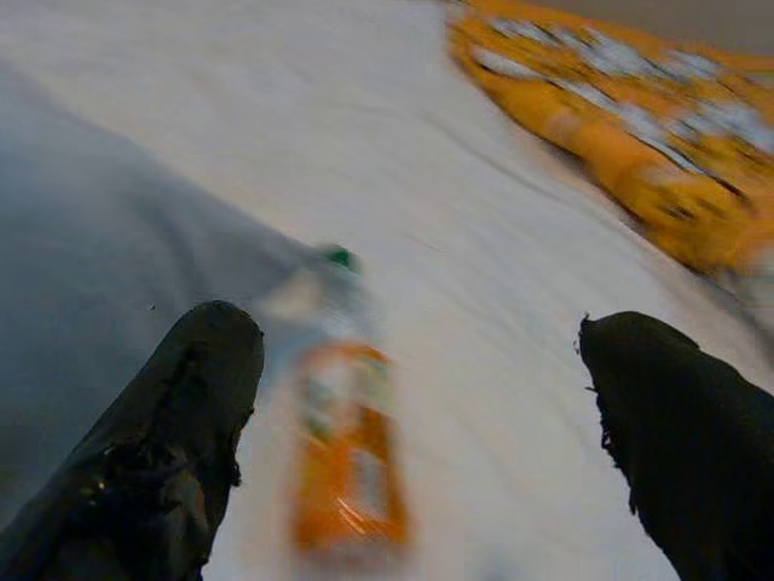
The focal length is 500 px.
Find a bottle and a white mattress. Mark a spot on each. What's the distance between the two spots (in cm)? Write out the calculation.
Bottle: pixel (351, 515), depth ≈ 19.8 cm
White mattress: pixel (327, 115), depth ≈ 54.5 cm
Difference across the image ≈ 28.5 cm
Depth difference = 54.5 - 19.8 = 34.7 cm
Distance = sqrt(difference across the image^2 + depth difference^2) = sqrt(28.5^2 + 34.7^2) = 44.9 cm
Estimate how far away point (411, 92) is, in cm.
62.7
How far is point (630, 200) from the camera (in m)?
0.49
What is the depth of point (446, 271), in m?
0.39
